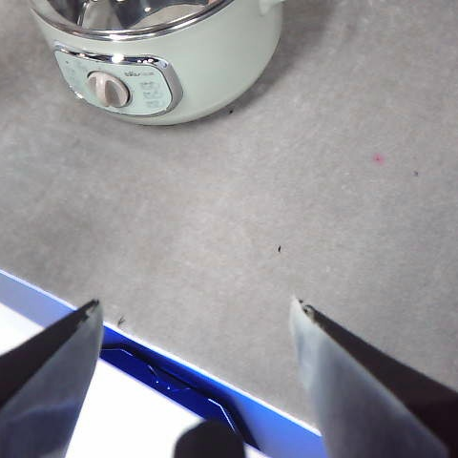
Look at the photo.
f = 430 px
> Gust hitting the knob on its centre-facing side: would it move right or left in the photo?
left
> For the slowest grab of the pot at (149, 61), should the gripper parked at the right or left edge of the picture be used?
right
